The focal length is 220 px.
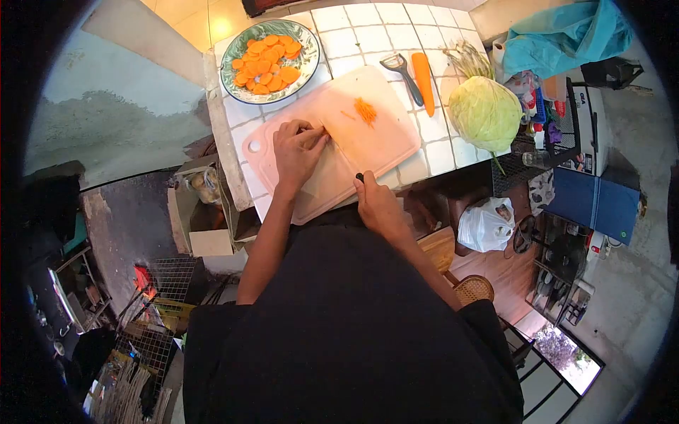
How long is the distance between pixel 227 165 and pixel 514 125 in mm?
667

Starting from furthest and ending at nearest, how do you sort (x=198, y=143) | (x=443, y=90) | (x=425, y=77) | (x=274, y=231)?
(x=198, y=143) → (x=443, y=90) → (x=425, y=77) → (x=274, y=231)

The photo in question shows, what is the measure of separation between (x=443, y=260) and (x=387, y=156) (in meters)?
1.007

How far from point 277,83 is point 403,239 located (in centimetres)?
40.3

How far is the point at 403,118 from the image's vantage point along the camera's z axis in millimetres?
446

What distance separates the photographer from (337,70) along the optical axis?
400mm

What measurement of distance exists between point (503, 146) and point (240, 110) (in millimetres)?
606

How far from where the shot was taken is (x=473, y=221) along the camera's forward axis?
1099 millimetres

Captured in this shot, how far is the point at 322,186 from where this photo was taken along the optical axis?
46.1cm

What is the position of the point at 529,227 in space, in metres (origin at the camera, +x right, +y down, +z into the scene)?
(2.105, 0.168, 1.979)

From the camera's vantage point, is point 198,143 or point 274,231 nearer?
point 274,231

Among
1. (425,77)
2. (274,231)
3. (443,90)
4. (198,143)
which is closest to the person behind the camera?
(274,231)

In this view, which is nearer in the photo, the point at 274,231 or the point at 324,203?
the point at 274,231

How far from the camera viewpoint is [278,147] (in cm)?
38.7

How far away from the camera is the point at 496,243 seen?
1037 millimetres

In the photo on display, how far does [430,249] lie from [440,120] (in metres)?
0.875

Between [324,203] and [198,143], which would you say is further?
[198,143]

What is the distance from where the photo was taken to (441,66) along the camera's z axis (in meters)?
0.437

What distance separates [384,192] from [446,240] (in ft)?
3.119

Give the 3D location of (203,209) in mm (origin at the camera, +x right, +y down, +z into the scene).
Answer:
(-652, -16, 783)

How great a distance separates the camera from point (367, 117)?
1.419 feet

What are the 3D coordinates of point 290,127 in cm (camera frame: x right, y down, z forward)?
(-12.1, -16.3, 37.8)

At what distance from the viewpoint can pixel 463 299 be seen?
3.369 feet
